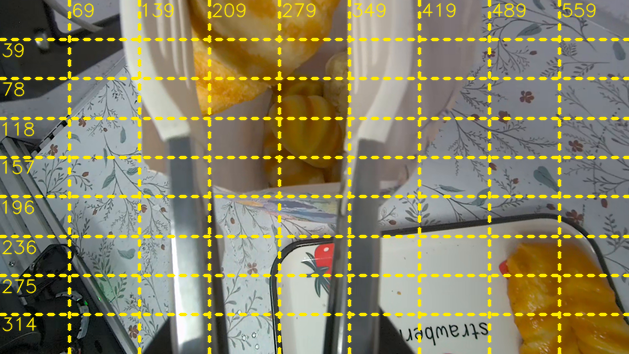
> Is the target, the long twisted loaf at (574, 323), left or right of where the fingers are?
right
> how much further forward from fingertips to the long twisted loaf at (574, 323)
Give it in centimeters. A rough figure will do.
~10 cm
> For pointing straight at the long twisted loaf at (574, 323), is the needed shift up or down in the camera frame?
down
